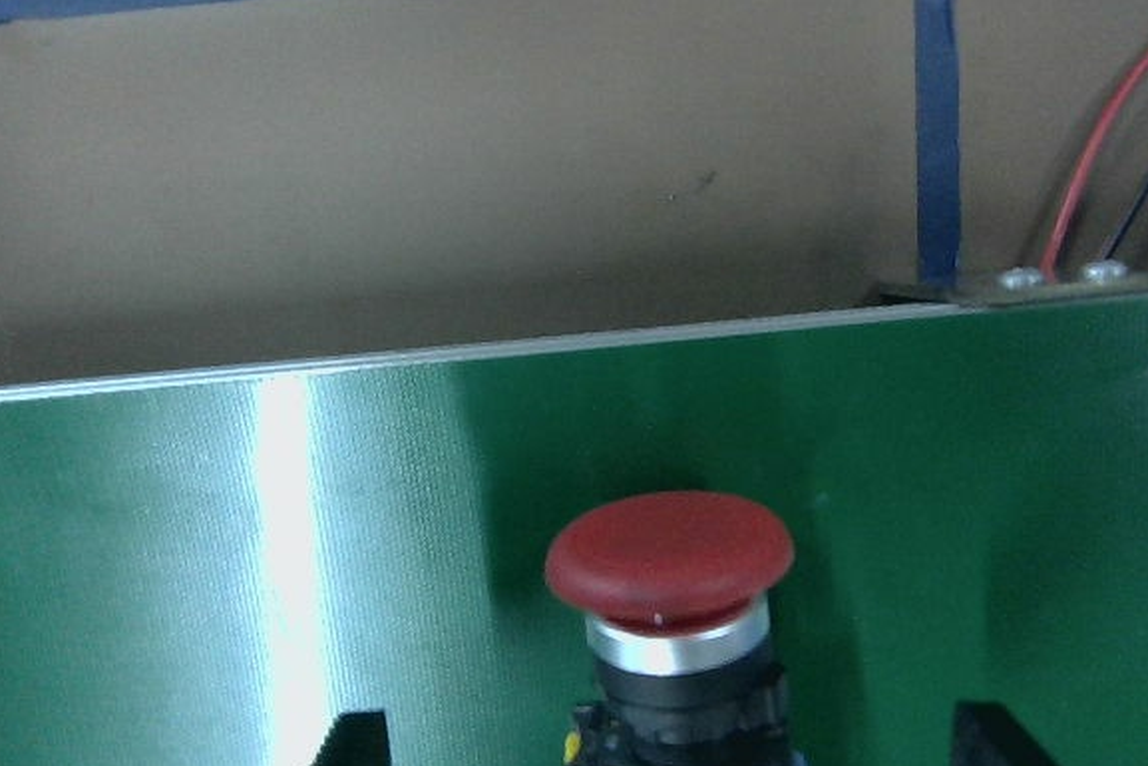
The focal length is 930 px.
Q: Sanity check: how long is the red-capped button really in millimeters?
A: roughly 40 millimeters
